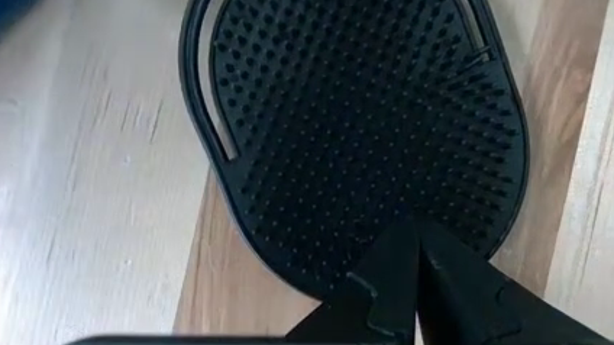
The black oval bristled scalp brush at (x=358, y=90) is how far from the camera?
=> 11.4 cm
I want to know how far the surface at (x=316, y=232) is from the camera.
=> 11.6 cm
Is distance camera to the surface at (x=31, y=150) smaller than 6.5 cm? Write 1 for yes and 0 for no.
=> 0
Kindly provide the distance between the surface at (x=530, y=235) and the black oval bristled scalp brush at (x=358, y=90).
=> 5.6 cm
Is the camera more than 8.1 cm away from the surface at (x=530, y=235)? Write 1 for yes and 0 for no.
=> 1
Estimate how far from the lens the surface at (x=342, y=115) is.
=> 11.5 cm
